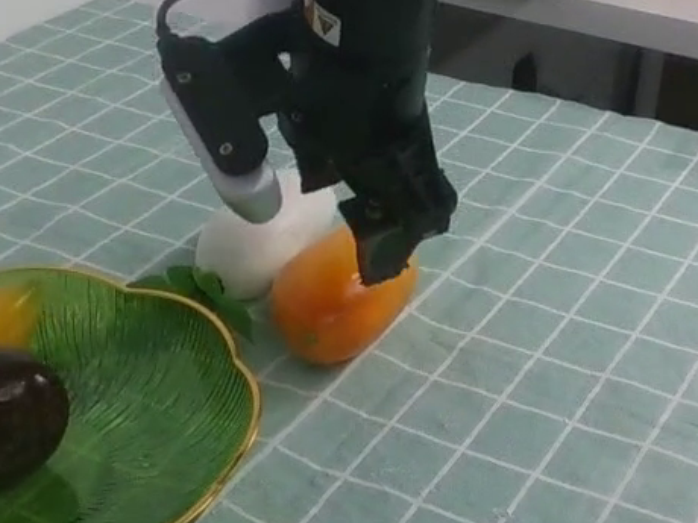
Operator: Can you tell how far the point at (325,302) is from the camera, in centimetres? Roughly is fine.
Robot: 70 centimetres
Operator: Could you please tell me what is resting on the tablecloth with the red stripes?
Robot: The tablecloth is green with white grid lines.
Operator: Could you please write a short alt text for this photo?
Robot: A black gripper hovers over an orange object and a white object beside a leaf-patterned dish with a gold rim.
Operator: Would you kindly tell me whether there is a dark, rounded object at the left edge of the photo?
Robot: Yes, a dark, rounded object is at the left edge.
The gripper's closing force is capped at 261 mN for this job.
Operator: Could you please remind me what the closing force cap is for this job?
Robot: 261 mN
